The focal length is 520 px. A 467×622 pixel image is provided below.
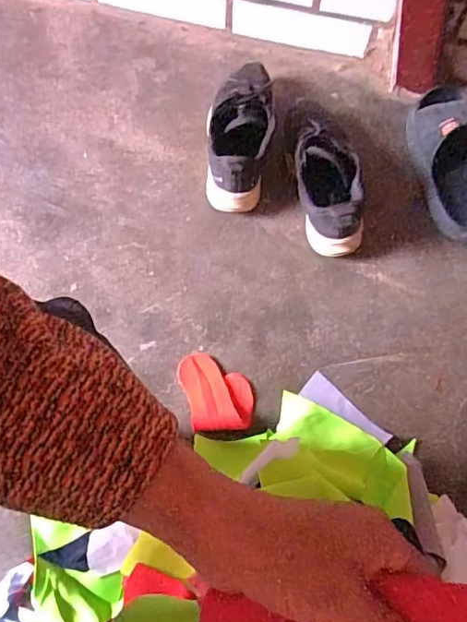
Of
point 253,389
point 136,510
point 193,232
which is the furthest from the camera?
point 193,232

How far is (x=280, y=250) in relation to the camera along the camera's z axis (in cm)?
83.3

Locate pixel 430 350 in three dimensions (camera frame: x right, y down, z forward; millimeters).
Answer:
(291, 60, 777)

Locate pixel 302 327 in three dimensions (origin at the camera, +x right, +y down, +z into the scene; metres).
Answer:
(0.103, 0.026, 0.787)

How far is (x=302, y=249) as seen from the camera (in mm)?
836

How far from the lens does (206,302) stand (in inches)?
31.50

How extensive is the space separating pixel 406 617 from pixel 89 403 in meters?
0.171

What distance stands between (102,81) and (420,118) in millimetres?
530

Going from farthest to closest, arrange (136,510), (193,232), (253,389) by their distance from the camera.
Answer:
(193,232) > (253,389) > (136,510)

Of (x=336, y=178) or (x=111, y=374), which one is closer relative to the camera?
(x=111, y=374)

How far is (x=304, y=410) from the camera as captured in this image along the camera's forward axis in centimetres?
71.9

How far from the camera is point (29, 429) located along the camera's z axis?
22.0cm

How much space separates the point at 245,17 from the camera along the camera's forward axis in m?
0.966

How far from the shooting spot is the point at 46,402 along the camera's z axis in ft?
0.733

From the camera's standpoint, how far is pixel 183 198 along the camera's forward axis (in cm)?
86.3

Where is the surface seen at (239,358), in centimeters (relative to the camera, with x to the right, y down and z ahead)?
(0.9, 7.1, 76.6)

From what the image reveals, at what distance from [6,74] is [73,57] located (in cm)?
11.4

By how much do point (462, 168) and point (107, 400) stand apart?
77.8cm

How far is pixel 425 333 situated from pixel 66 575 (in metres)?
0.602

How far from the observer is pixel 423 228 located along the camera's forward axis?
84.2cm

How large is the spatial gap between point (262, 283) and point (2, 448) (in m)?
0.617

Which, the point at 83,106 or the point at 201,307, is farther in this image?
the point at 83,106

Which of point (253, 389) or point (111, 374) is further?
point (253, 389)
